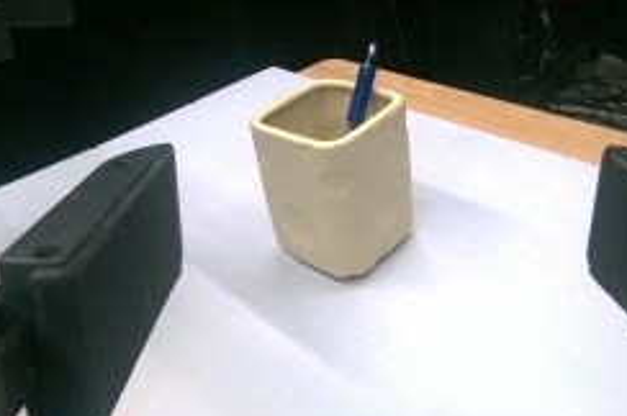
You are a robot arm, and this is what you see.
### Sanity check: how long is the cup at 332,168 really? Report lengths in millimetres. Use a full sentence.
Physically, the cup at 332,168 is about 136 mm in length.

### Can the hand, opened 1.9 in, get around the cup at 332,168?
no

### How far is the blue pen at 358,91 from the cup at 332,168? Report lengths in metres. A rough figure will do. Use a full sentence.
The vector from the blue pen at 358,91 to the cup at 332,168 has a length of 0.07 m.

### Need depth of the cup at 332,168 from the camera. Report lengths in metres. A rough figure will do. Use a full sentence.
Along the camera's viewing axis, the cup at 332,168 is 0.32 m out.

